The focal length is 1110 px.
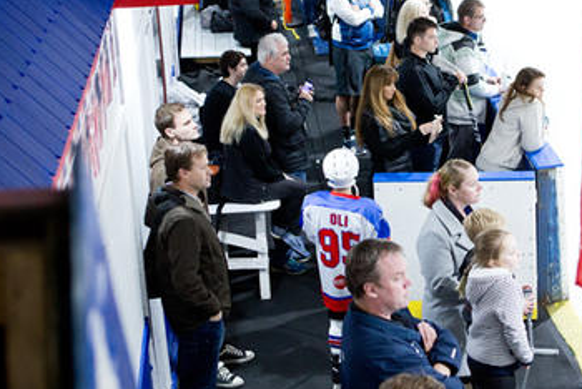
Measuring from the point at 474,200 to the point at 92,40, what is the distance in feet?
6.84

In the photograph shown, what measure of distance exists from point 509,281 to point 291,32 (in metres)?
9.97

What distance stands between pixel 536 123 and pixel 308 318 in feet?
6.28

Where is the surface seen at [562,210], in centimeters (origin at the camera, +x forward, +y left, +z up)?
(693, -173, -10)

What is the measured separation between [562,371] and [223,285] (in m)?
2.16

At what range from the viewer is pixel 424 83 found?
7.54m

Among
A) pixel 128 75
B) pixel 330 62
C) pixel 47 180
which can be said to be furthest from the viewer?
pixel 330 62

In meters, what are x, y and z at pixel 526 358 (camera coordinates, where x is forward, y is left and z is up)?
(4.83, -1.04, -0.72)

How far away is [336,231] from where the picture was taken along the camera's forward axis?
5.84 m

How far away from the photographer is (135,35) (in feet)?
22.8

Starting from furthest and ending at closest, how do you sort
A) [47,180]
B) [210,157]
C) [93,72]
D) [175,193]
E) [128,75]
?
[210,157], [128,75], [175,193], [93,72], [47,180]

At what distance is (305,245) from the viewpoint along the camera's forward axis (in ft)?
25.9

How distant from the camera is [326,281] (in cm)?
601

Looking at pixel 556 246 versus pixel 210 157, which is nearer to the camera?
pixel 556 246

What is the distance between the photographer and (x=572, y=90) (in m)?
10.6

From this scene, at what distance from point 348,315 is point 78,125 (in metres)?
1.26

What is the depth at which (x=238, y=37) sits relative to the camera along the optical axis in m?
11.3

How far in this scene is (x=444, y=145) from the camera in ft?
25.7

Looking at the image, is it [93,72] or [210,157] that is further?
[210,157]

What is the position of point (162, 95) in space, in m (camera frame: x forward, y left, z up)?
(9.39, 1.06, 0.82)

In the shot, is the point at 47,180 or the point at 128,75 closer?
the point at 47,180

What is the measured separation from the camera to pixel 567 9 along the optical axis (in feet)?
45.3

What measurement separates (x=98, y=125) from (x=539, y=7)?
10.4 meters
